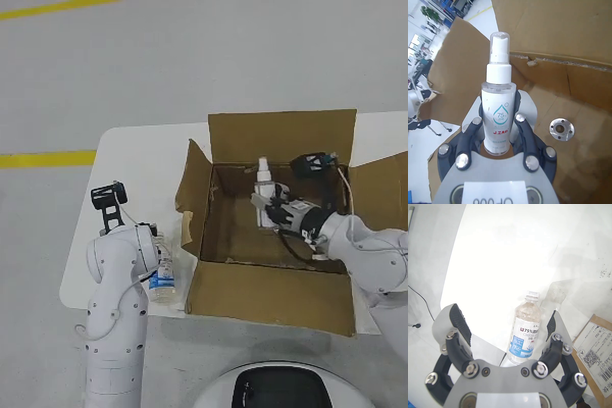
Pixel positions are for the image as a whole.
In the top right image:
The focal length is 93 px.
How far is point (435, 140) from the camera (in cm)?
214.6
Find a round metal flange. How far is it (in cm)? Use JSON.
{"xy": [561, 129], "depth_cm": 22.8}
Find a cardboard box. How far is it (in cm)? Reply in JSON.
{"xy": [572, 81], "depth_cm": 16.4}
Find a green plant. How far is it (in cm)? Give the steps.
Position in the image: (430, 14)
Endpoints: (421, 7), (442, 23)
Size in pixels = sqrt((442 - 421)**2 + (23 - 7)**2) = 26 px
True size ~ 107.3 cm
Depth = focal length * true size / size in pixels = 93 * 107.3 / 26 = 383.8 cm
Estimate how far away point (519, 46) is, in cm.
18.2
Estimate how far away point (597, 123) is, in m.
0.188
